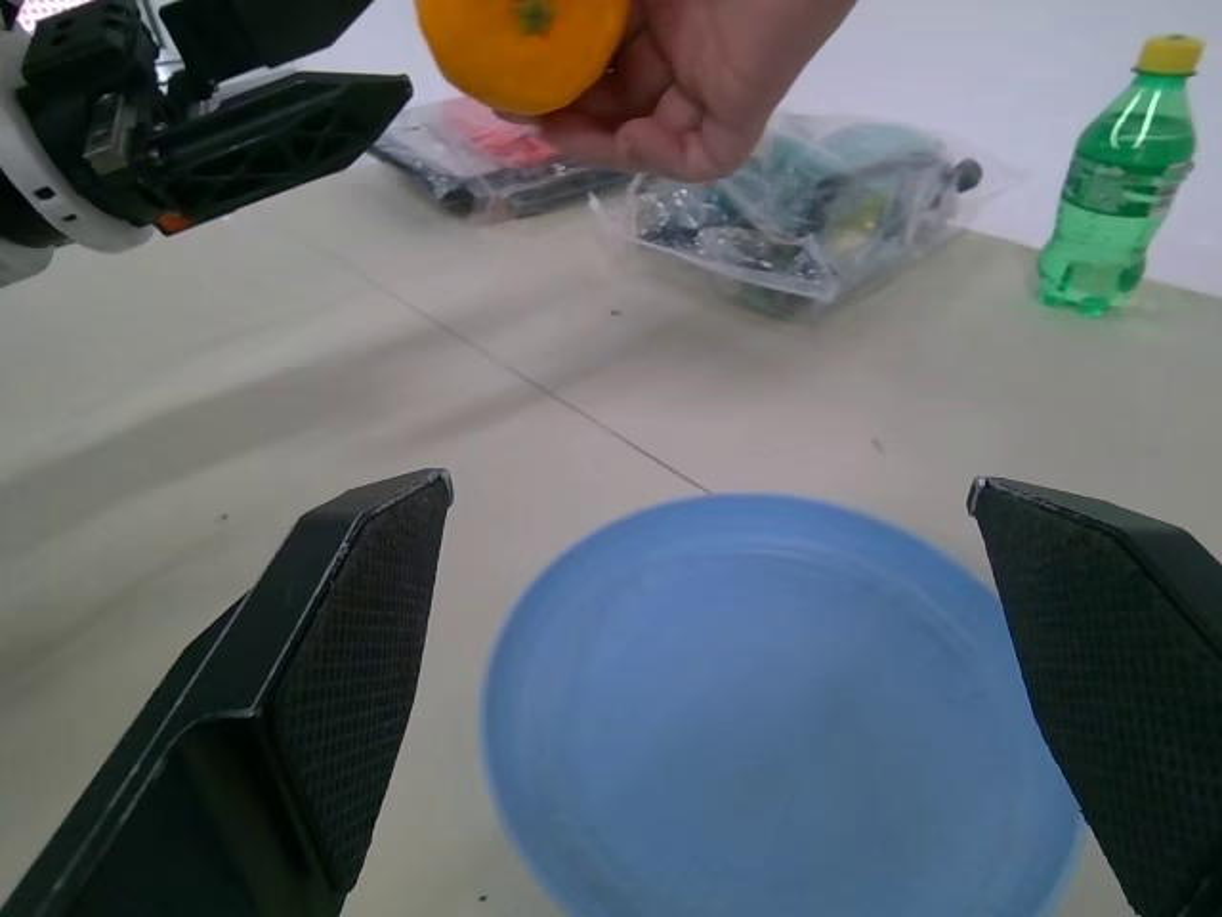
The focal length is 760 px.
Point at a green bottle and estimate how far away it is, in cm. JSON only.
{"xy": [1110, 174], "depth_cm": 45.0}
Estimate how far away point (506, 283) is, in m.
0.583
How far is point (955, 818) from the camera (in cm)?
23.4
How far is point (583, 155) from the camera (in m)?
0.284
